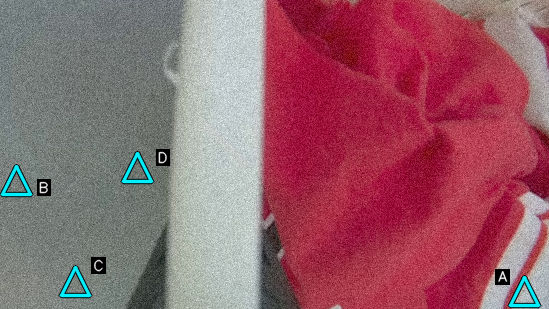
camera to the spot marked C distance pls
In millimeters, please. 180 mm.
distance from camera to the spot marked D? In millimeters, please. 193 mm.
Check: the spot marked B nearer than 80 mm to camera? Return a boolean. False
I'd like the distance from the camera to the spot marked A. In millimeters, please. 148 mm.
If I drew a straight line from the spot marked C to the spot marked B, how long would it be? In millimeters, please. 58 mm.
